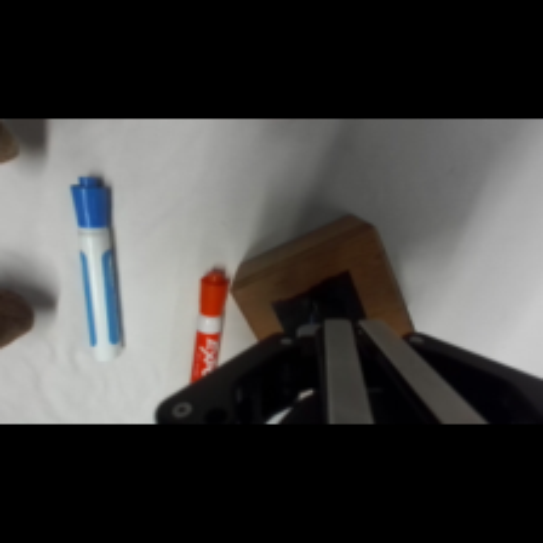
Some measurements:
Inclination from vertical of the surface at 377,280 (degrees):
86
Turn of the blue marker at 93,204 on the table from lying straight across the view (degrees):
86
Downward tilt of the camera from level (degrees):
72
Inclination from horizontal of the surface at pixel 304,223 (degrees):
0
